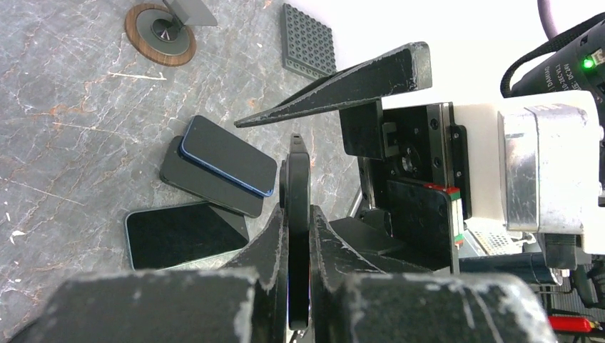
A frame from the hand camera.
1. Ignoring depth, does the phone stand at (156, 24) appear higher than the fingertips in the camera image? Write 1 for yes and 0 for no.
1
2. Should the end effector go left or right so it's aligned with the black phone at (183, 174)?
left
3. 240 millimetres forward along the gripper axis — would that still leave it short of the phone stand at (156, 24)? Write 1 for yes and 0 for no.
1
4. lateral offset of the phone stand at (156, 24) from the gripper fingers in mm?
203 left
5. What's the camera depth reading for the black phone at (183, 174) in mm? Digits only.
389
